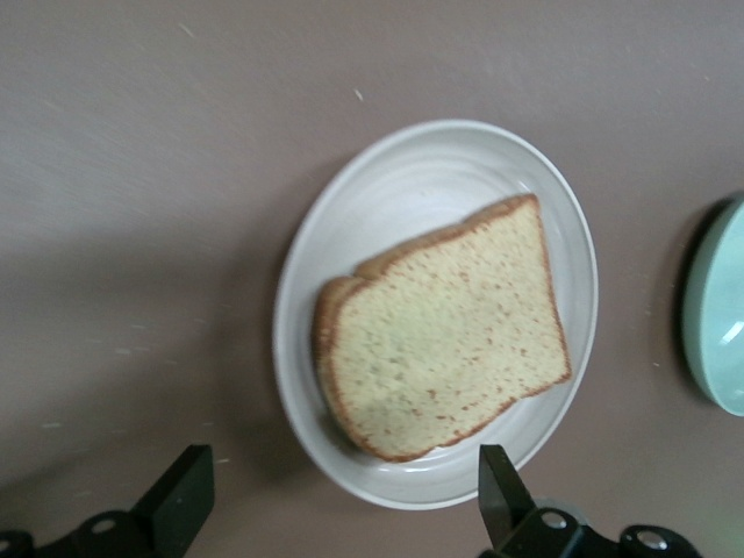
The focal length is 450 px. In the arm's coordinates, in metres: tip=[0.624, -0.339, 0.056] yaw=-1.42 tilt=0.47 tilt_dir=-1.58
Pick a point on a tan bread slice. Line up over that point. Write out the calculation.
Tan bread slice: pixel (443, 331)
Going straight down, the gripper lands at: (304, 403)
Offset right in the image ≈ 0.082 m
Offset up in the image ≈ 0.021 m
Image right, in the arm's axes = (cos(yaw), sin(yaw)) = (cos(-1.42), sin(-1.42)) = (0.150, -0.989)
Image up, in the arm's axes = (-sin(yaw), cos(yaw)) = (0.989, 0.150)
Move = offset right * image right + offset up * image up = 0.082 * (0.150, -0.989) + 0.021 * (0.989, 0.150) = (0.033, -0.078) m
New position = tip + move = (0.624, -0.339) + (0.033, -0.078) = (0.657, -0.417) m
Length of the move = sqrt(0.033^2 + (-0.078)^2) = 0.085 m
Lined up before moving (within 0.02 m)? 0.085 >= 0.02, so no
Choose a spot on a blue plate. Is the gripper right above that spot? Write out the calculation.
Blue plate: pixel (714, 293)
Going straight down, the gripper lands at: (304, 403)
Offset right in the image ≈ 0.375 m
Offset up in the image ≈ 0.011 m
Image right, in the arm's axes = (cos(yaw), sin(yaw)) = (cos(-1.42), sin(-1.42)) = (0.150, -0.989)
Image up, in the arm's axes = (-sin(yaw), cos(yaw)) = (0.989, 0.150)
Move = offset right * image right + offset up * image up = 0.375 * (0.150, -0.989) + 0.011 * (0.989, 0.150) = (0.067, -0.369) m
New position = tip + move = (0.624, -0.339) + (0.067, -0.369) = (0.691, -0.708) m
Length of the move = sqrt(0.067^2 + (-0.369)^2) = 0.375 m
Lined up (within 0.02 m)? 0.375 >= 0.02, so no
